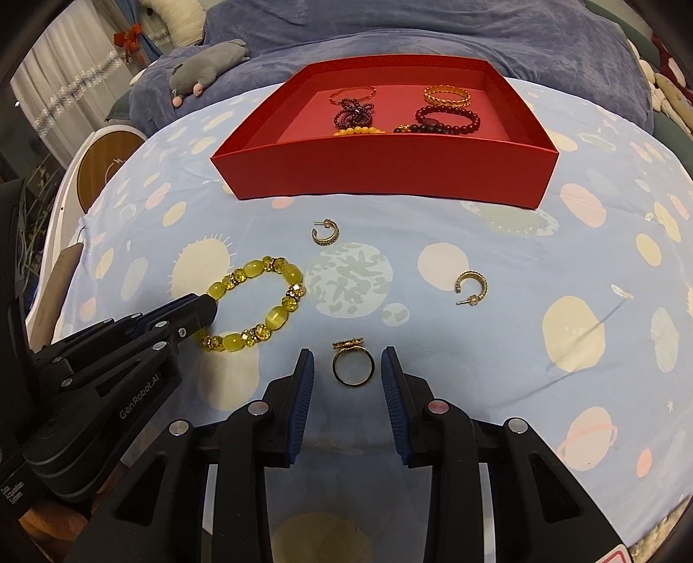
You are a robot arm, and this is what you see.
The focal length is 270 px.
What's the depth to the spot at pixel (238, 357)?
[A] 52.9 cm
[B] 14.4 cm
[C] 27.6 cm
[B] 14.4 cm
How far away does the spot at pixel (245, 343) sit from the point where this was shot?
[A] 14.5 cm
[B] 8.7 cm
[A] 14.5 cm
Which lies at a shorter distance from the camera: the spot at pixel (346, 380) or the spot at pixel (519, 463)?
[A] the spot at pixel (346, 380)
[B] the spot at pixel (519, 463)
[B] the spot at pixel (519, 463)
Is the camera more than 20 cm away from the spot at pixel (386, 500)?
[A] Yes
[B] No
[B] No
between the spot at pixel (470, 502) and the spot at pixel (313, 286) which is further from camera
[A] the spot at pixel (313, 286)
[B] the spot at pixel (470, 502)
[A] the spot at pixel (313, 286)
How distant is the spot at pixel (238, 357) from the spot at pixel (313, 286)?
[A] 10.1 cm
[B] 16.6 cm
[C] 6.1 cm
[C] 6.1 cm
